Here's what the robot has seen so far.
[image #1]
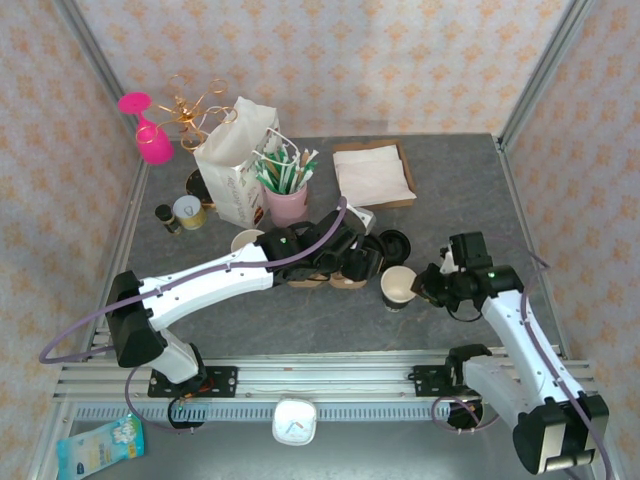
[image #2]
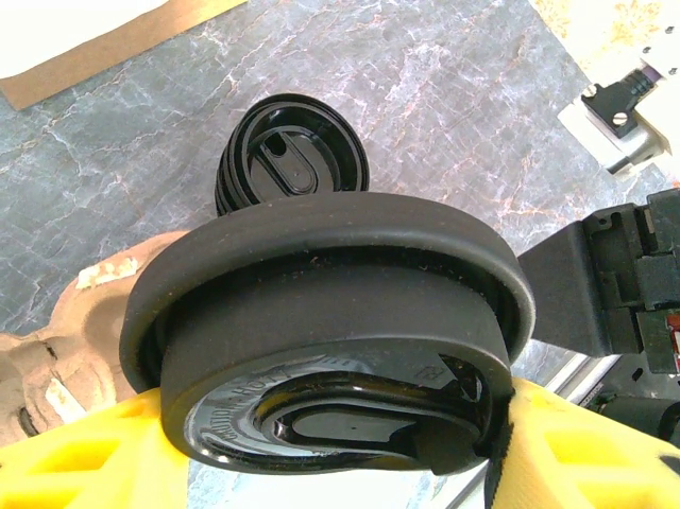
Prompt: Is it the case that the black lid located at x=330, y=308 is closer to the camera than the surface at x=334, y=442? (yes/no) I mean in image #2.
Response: Yes.

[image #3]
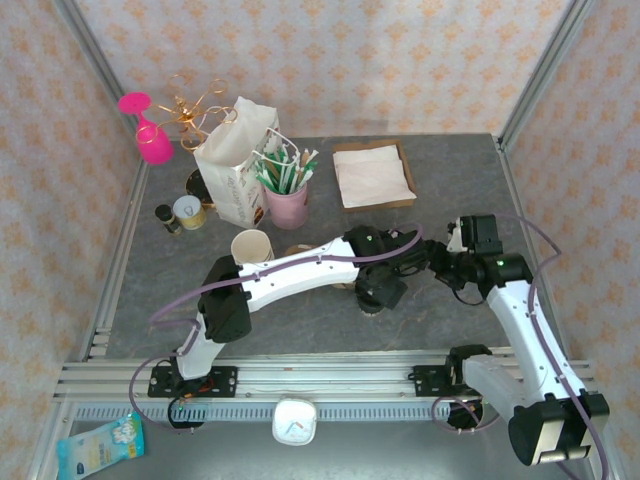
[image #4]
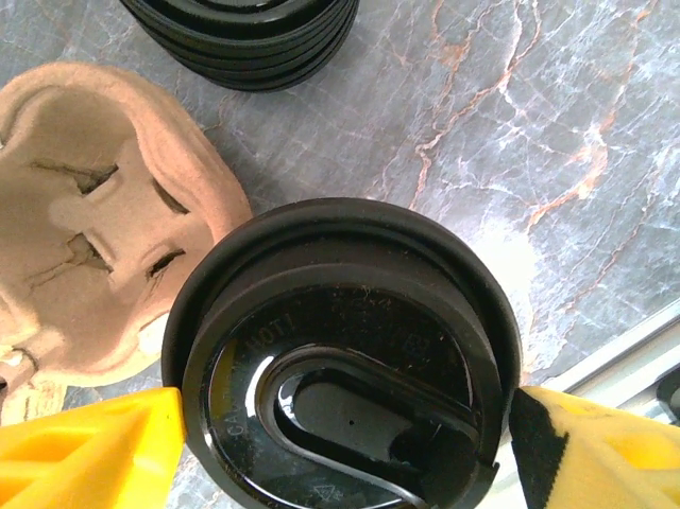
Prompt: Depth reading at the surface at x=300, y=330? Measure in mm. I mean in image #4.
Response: Approximately 91mm.

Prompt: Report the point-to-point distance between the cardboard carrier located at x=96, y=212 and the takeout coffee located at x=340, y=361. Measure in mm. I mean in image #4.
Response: Approximately 151mm.

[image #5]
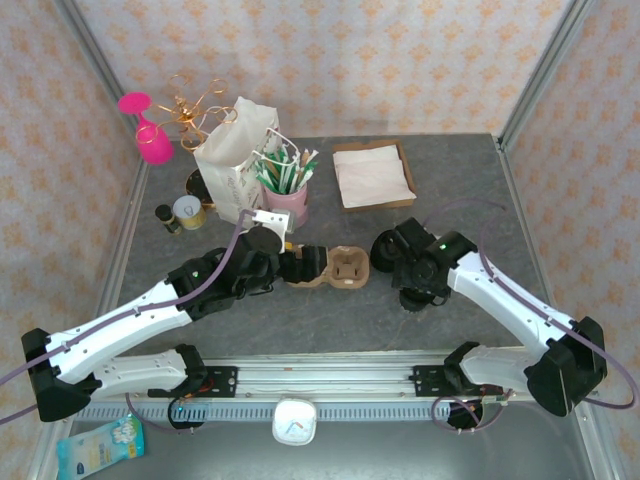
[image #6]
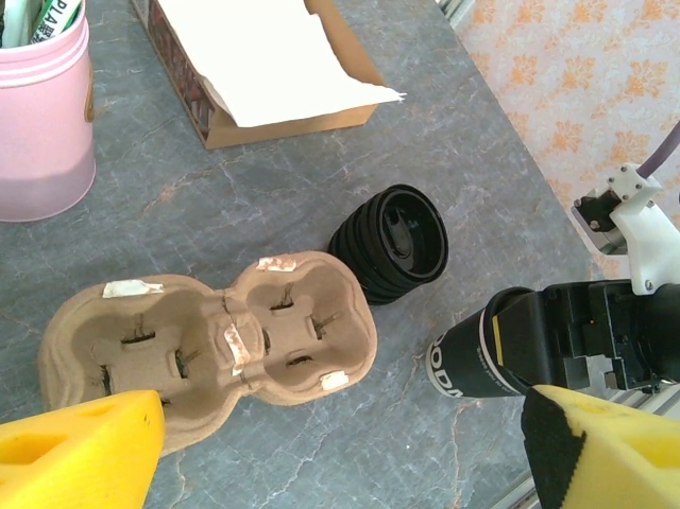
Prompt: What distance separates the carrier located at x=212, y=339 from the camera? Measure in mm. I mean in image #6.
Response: Approximately 269mm.

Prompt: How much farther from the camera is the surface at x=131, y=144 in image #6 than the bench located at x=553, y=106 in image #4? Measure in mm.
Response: 176mm.

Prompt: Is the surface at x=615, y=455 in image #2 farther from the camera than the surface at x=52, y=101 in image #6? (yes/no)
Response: No.

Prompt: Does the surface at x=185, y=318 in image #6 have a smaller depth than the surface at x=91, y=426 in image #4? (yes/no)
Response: No.

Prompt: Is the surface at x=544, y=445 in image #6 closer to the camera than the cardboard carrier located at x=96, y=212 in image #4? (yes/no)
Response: Yes.

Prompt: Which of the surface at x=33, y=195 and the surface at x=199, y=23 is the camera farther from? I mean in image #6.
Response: The surface at x=199, y=23.

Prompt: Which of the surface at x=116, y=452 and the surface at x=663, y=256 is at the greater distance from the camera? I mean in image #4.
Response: The surface at x=663, y=256.

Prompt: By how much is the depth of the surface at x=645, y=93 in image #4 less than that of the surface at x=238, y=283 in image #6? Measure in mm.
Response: 94mm.

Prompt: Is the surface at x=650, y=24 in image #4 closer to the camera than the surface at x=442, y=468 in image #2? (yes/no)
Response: No.

